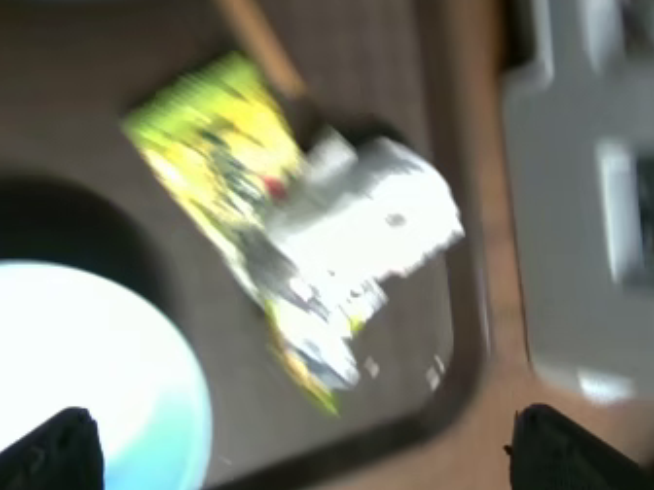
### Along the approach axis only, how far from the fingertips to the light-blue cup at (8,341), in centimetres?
Roughly 11.6 cm ahead of the tips.

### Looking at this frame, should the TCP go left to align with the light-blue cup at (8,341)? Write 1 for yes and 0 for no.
1

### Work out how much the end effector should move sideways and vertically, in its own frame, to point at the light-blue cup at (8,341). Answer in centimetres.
The gripper should go 10.7 cm to the left and 7.1 cm down.

